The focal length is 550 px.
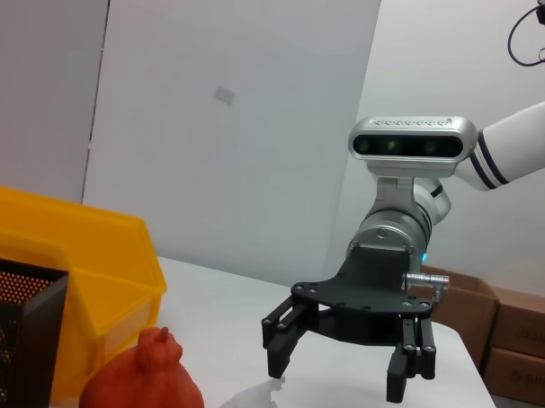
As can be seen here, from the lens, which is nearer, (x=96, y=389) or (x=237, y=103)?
(x=96, y=389)

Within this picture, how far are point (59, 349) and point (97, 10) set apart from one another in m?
0.58

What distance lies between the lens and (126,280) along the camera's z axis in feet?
1.70

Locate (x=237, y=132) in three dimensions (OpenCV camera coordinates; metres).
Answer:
(-0.053, -0.111, 0.845)

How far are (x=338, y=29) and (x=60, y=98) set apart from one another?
0.41m

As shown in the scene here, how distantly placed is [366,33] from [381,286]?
0.52 m

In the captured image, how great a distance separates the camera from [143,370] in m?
0.35

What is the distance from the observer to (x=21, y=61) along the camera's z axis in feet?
2.17

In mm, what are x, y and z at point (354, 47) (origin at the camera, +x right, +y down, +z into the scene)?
(120, -230, 813)

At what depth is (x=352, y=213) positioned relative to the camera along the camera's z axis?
2699 mm

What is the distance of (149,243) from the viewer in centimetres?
51.6

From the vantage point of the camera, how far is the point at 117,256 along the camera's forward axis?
51.6cm

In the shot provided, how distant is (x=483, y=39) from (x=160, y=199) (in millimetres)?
2129

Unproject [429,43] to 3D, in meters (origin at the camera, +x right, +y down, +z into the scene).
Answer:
(0.715, -0.733, 2.543)

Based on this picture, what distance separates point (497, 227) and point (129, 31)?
7.767ft

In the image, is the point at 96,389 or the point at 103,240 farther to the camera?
the point at 103,240

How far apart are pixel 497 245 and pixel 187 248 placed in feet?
7.46

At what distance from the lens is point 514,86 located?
2.57 meters

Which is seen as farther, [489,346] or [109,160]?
[489,346]

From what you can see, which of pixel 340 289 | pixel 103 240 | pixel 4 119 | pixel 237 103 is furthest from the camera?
pixel 237 103

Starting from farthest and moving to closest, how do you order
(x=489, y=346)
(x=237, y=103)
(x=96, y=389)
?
(x=489, y=346) > (x=237, y=103) > (x=96, y=389)

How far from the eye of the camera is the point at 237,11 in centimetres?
82.3

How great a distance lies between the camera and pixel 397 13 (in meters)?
2.54
